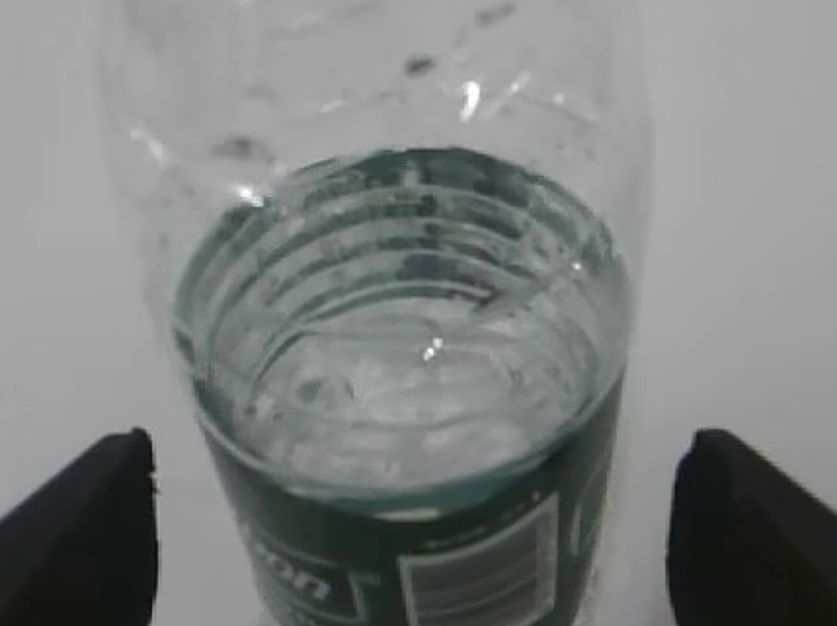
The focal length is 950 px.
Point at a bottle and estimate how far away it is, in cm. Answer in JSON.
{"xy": [375, 104], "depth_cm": 29.0}
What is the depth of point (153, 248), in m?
0.252
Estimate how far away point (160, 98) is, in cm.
30.1
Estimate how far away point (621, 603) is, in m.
0.173
